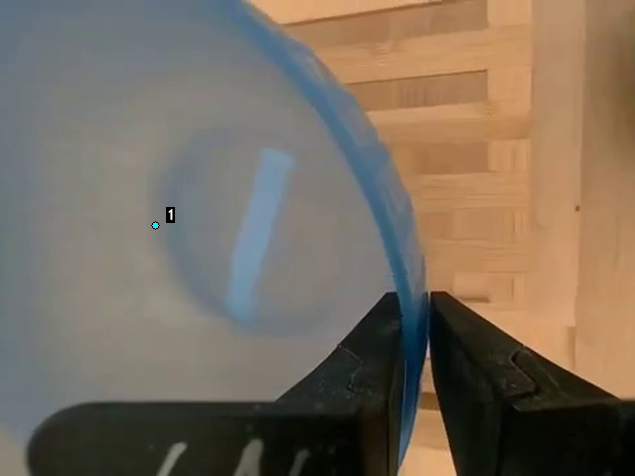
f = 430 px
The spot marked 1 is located 12 cm from the end effector's fingertips.
